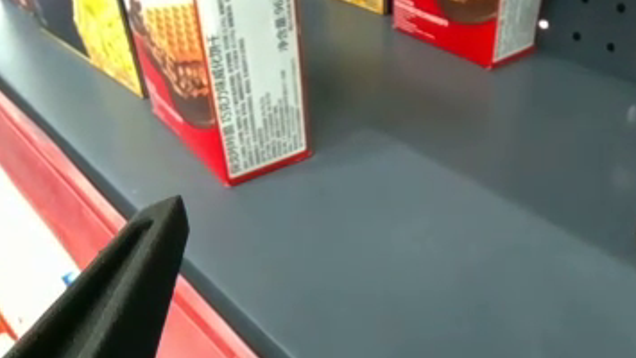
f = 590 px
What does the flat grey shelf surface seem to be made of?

Painted metal

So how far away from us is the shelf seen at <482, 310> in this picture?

235 mm

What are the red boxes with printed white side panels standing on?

A grey shelf

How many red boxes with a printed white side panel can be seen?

There are two red boxes with a printed white side panel.

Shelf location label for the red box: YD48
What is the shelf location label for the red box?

The shelf location label for the red box is YD48.

